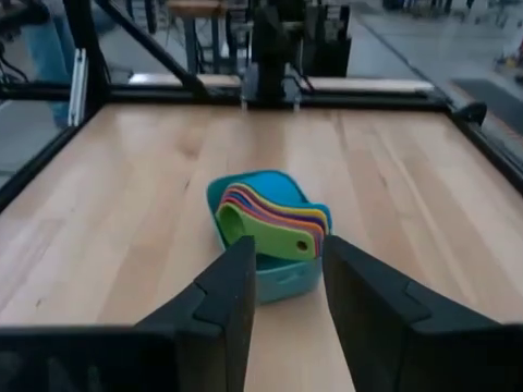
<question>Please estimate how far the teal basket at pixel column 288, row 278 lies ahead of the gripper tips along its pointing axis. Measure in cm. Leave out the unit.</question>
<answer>17.9</answer>
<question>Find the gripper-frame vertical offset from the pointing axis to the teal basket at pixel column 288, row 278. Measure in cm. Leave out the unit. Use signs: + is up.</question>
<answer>-12.9</answer>
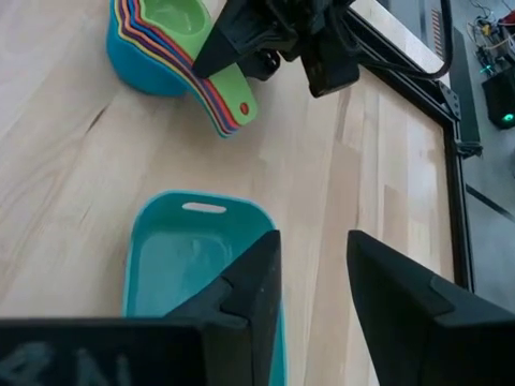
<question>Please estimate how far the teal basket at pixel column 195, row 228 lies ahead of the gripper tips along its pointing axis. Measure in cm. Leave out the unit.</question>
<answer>16.3</answer>
